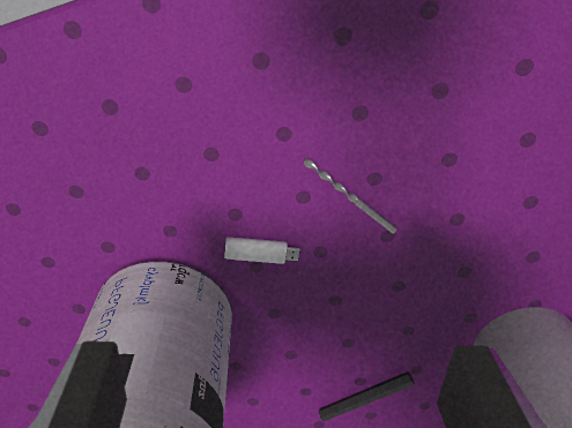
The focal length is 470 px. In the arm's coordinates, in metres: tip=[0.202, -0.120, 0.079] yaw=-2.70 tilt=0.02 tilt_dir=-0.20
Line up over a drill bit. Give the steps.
Drill bit: at (351, 196)
Going straight down, the gripper lands at: (275, 186)
Offset right in the image: about 0.036 m
Offset up in the image: about -0.003 m
Image right, in the arm's axes = (cos(yaw), sin(yaw)) = (cos(-2.70), sin(-2.70)) = (-0.904, -0.427)
Image up, in the arm's axes = (-sin(yaw), cos(yaw)) = (0.427, -0.904)
Move = offset right * image right + offset up * image up = 0.036 * (-0.904, -0.427) + (-0.003) * (0.427, -0.904) = (-0.034, -0.013) m
Target = tip + move = (0.202, -0.120) + (-0.034, -0.013) = (0.168, -0.133) m
Length of the move = sqrt((-0.034)^2 + (-0.013)^2) = 0.036 m
Already lined up (within 0.02 m)? 0.036 >= 0.02, so no
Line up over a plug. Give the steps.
Plug: at (260, 250)
Going straight down, the gripper lands at: (275, 186)
Offset right in the image: about -0.006 m
Offset up in the image: about -0.035 m
Image right, in the arm's axes = (cos(yaw), sin(yaw)) = (cos(-2.70), sin(-2.70)) = (-0.904, -0.427)
Image up, in the arm's axes = (-sin(yaw), cos(yaw)) = (0.427, -0.904)
Move = offset right * image right + offset up * image up = -0.006 * (-0.904, -0.427) + (-0.035) * (0.427, -0.904) = (-0.010, 0.034) m
Target = tip + move = (0.202, -0.120) + (-0.010, 0.034) = (0.192, -0.086) m
Length of the move = sqrt((-0.010)^2 + 0.034^2) = 0.035 m
Already lined up (within 0.02 m)? 0.035 >= 0.02, so no
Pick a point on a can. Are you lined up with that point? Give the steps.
Can: at (166, 352)
Going straight down, the gripper lands at: (275, 186)
Offset right in the image: about -0.045 m
Offset up in the image: about -0.046 m
Image right, in the arm's axes = (cos(yaw), sin(yaw)) = (cos(-2.70), sin(-2.70)) = (-0.904, -0.427)
Image up, in the arm's axes = (-sin(yaw), cos(yaw)) = (0.427, -0.904)
Move = offset right * image right + offset up * image up = -0.045 * (-0.904, -0.427) + (-0.046) * (0.427, -0.904) = (0.021, 0.061) m
Target = tip + move = (0.202, -0.120) + (0.021, 0.061) = (0.223, -0.059) m
Length of the move = sqrt(0.021^2 + 0.061^2) = 0.065 m
Lined up (within 0.02 m)? 0.065 >= 0.02, so no
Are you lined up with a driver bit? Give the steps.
Driver bit: at (366, 396)
Going straight down, the gripper lands at: (275, 186)
Offset right in the image: about 0.060 m
Offset up in the image: about -0.144 m
Image right, in the arm's axes = (cos(yaw), sin(yaw)) = (cos(-2.70), sin(-2.70)) = (-0.904, -0.427)
Image up, in the arm's axes = (-sin(yaw), cos(yaw)) = (0.427, -0.904)
Move = offset right * image right + offset up * image up = 0.060 * (-0.904, -0.427) + (-0.144) * (0.427, -0.904) = (-0.116, 0.105) m
Target = tip + move = (0.202, -0.120) + (-0.116, 0.105) = (0.086, -0.015) m
Length of the move = sqrt((-0.116)^2 + 0.105^2) = 0.156 m
Lined up (within 0.02 m)? 0.156 >= 0.02, so no
